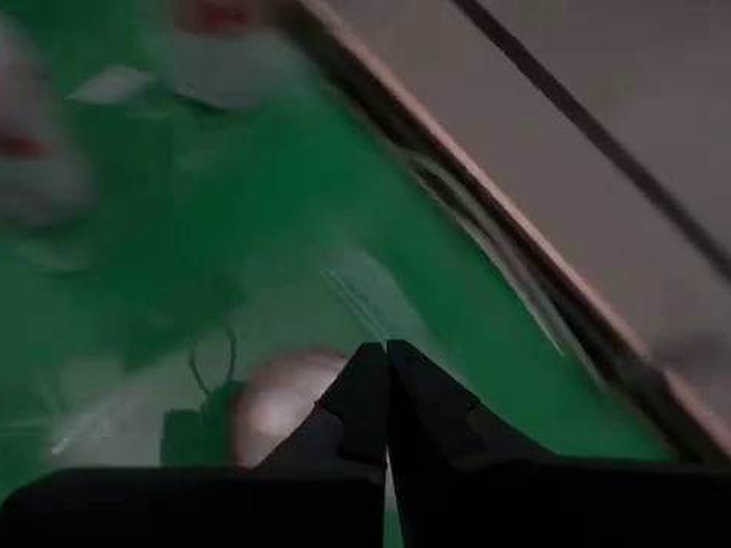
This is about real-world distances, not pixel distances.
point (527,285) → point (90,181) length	30 cm
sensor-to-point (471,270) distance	35 cm
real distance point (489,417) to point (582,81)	158 cm
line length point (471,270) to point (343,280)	9 cm
